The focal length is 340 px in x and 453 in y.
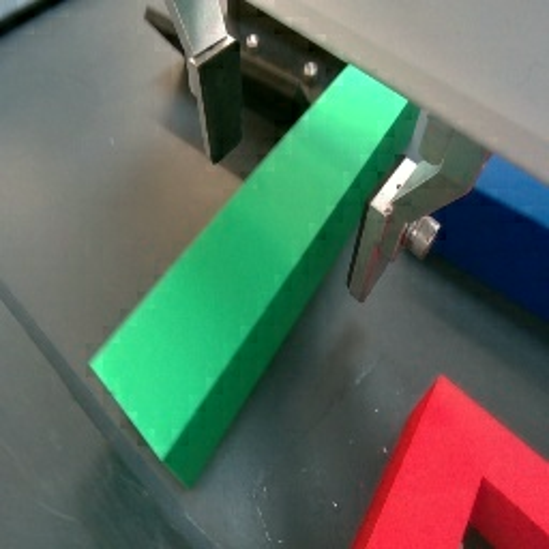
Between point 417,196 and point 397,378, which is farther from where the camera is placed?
point 397,378

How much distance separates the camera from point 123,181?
7.92 inches

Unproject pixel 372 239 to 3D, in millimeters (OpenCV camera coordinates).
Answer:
(38, -10, 122)

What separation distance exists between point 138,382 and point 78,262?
94 millimetres

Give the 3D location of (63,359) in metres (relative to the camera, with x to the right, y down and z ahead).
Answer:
(-0.094, 0.029, 0.152)

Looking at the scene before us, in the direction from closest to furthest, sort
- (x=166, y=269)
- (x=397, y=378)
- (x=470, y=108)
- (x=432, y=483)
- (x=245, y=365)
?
(x=470, y=108), (x=432, y=483), (x=245, y=365), (x=397, y=378), (x=166, y=269)

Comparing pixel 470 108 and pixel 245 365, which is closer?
pixel 470 108

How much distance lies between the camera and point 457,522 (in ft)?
0.306

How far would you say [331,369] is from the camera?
0.481 feet

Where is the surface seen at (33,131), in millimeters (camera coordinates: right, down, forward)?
(-160, -73, 225)

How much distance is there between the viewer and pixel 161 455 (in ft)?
0.320

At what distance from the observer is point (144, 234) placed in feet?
0.598

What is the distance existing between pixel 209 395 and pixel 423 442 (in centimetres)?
6.8

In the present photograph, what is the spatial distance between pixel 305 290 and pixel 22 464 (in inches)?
4.40

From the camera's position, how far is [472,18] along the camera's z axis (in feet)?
0.178

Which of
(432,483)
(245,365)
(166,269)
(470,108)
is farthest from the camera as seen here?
(166,269)

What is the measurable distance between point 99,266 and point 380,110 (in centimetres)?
15.6

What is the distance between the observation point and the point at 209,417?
0.370 ft

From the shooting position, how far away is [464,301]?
0.160 m

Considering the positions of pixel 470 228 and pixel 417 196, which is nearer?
pixel 417 196

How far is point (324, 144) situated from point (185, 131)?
4.19 inches

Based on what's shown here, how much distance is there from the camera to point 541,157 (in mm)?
56
